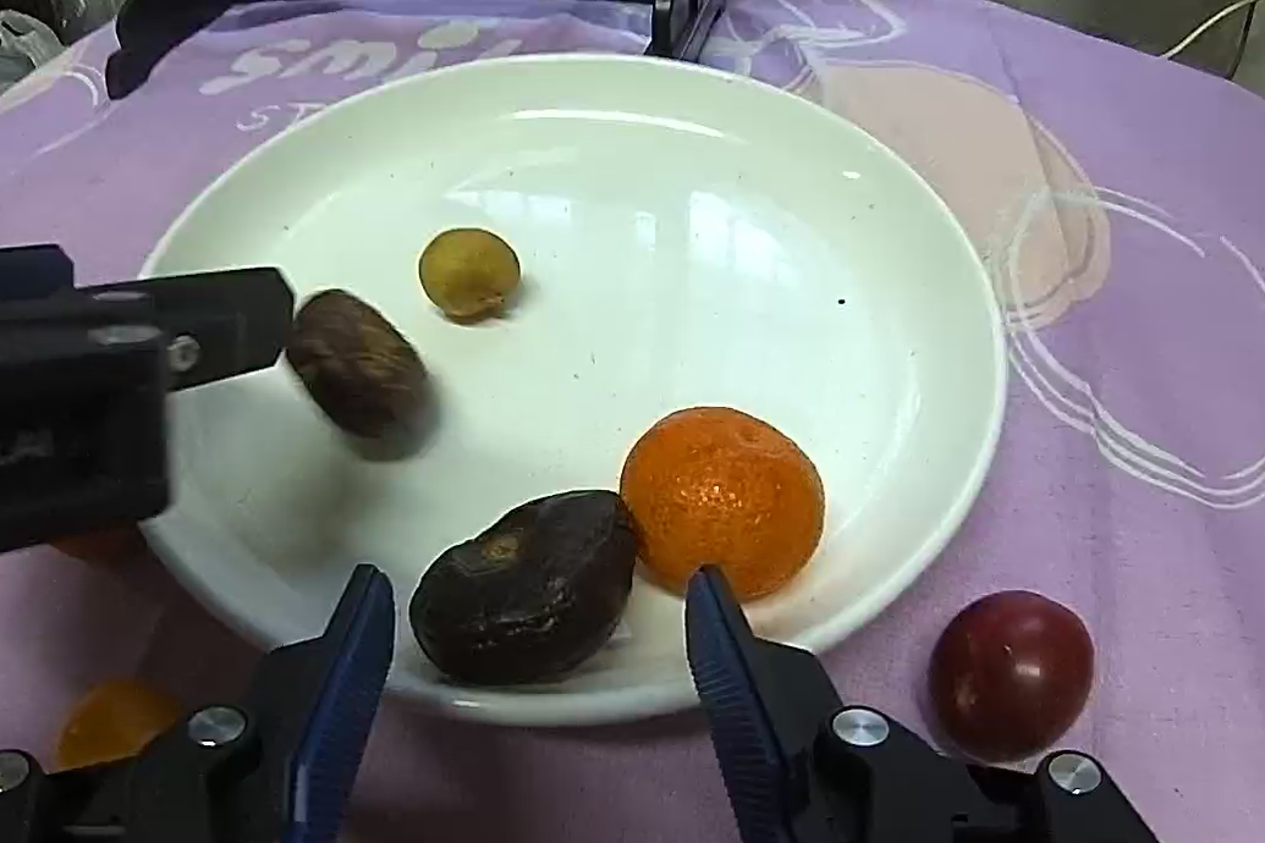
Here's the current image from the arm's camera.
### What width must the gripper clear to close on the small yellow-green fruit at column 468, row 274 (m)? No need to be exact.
Maybe 0.03 meters.

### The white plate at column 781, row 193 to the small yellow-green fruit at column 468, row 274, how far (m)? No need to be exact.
Close to 0.12 meters.

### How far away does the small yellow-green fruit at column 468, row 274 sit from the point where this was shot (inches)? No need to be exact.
The camera is 8 inches from the small yellow-green fruit at column 468, row 274.

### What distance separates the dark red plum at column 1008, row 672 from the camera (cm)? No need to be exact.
Around 12 centimeters.

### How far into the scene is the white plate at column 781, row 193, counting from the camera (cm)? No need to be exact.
25 centimeters.

